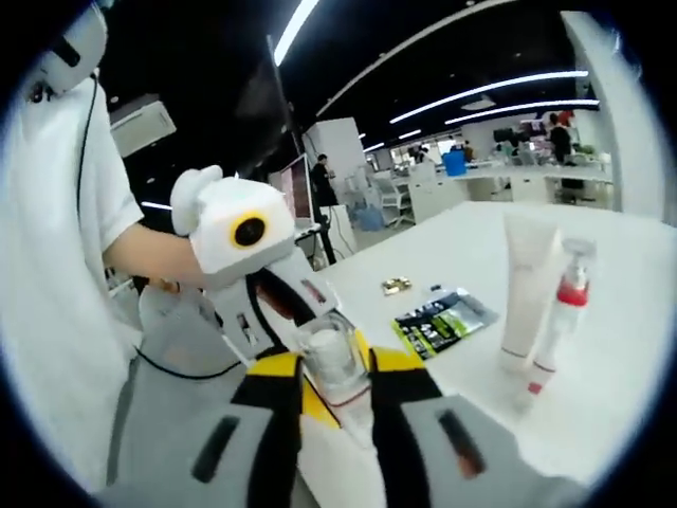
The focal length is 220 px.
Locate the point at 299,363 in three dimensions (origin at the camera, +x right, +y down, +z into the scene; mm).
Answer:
(-18, 54, 98)

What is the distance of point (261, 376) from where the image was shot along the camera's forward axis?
8.1 centimetres

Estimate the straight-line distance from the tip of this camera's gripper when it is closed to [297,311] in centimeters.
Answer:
5.4

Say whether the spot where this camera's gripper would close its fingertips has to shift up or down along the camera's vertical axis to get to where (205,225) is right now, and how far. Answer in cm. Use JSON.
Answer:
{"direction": "up", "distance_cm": 7.1}

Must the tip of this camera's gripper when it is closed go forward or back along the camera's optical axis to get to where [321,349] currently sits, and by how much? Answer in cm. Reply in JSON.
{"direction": "back", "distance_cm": 3.5}

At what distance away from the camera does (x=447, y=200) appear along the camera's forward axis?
8.164 feet

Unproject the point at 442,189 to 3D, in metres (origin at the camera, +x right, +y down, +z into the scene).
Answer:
(1.339, -0.791, 2.495)

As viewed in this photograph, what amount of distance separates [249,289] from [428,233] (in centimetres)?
71.6

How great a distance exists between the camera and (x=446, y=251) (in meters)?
0.564

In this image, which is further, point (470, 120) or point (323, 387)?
point (470, 120)

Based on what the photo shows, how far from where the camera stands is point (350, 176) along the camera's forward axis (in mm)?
4538

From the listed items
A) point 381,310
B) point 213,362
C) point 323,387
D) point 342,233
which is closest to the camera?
point 323,387

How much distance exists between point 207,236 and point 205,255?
14mm

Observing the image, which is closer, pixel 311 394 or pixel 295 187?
pixel 311 394

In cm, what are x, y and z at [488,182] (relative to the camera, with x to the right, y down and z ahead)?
(249.6, -115.4, 289.7)

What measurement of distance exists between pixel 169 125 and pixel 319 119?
3.382 metres

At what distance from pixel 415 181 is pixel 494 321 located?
10.018ft

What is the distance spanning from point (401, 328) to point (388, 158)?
569.1cm

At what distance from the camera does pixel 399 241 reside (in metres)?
0.754

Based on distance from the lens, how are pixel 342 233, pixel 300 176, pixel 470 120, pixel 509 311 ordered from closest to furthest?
pixel 509 311, pixel 300 176, pixel 342 233, pixel 470 120

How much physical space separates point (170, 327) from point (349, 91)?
14.629 feet

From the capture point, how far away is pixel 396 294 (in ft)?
1.471

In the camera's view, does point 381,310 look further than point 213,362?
Yes

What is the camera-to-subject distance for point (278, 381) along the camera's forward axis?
0.260ft

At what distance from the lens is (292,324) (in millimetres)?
452

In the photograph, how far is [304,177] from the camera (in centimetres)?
69.2

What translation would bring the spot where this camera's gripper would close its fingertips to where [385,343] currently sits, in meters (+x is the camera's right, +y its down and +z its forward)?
(0.066, 0.088, 0.195)
